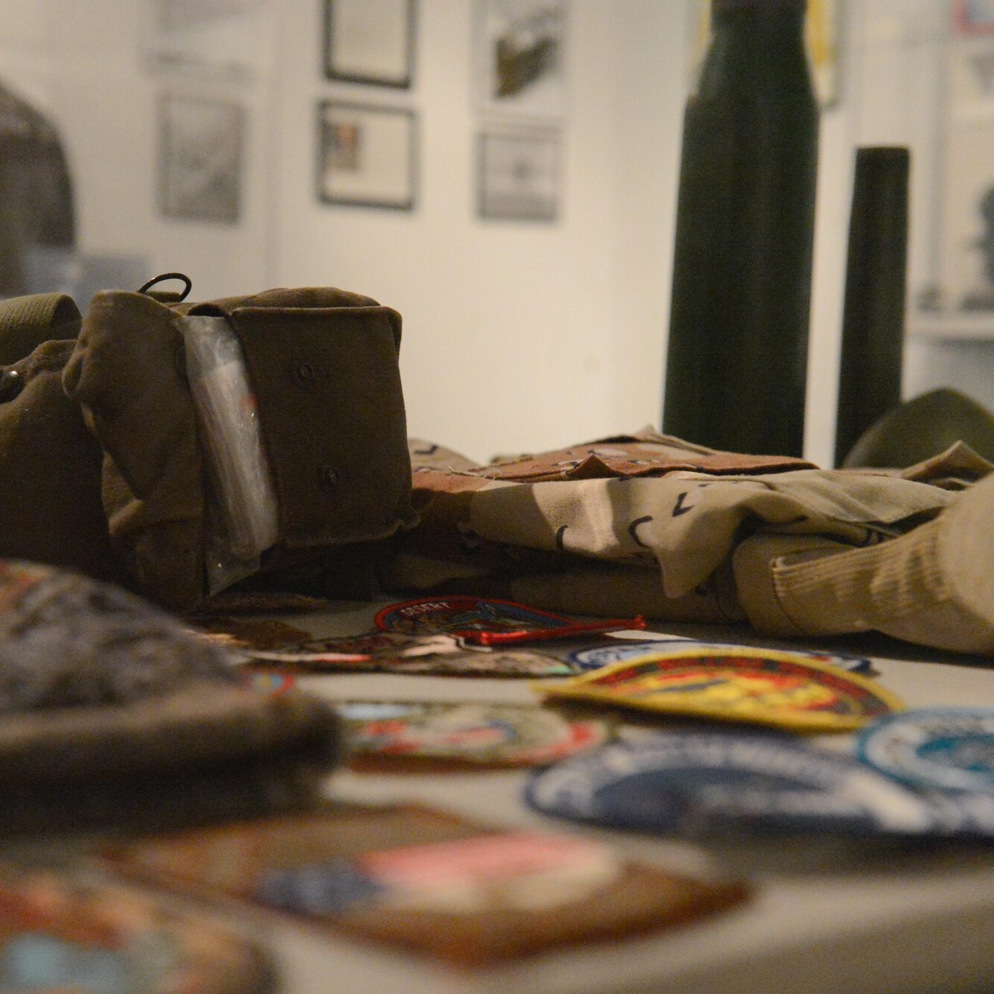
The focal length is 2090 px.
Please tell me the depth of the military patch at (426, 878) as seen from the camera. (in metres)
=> I'd say 0.368 metres.
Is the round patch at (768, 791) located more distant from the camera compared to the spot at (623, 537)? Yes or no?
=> no
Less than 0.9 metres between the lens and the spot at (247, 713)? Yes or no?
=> yes
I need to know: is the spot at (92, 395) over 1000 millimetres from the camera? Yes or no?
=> no
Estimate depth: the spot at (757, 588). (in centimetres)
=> Close to 55.9 centimetres.
